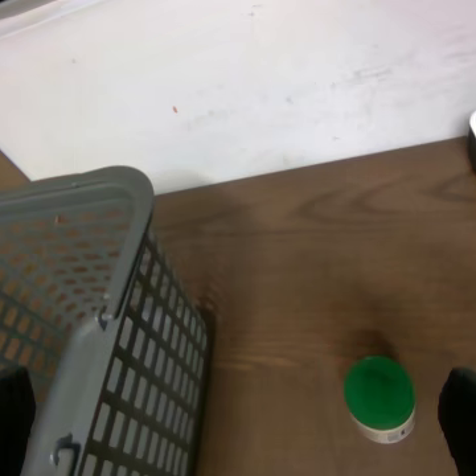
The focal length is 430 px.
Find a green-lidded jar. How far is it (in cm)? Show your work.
Position in the image: (378, 384)
Endpoints: (367, 357), (395, 442)
Size in pixels = √((395 − 367)² + (442 − 357)²) = 89 px
Actual size ≈ 9.2 cm
Depth = focal length × actual size / size in pixels = 430 × 9.2 / 89 = 44.4 cm
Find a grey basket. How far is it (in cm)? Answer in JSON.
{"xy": [37, 286], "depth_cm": 57.8}
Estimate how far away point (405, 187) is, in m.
0.64
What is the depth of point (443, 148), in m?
0.66
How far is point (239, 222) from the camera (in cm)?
71.2
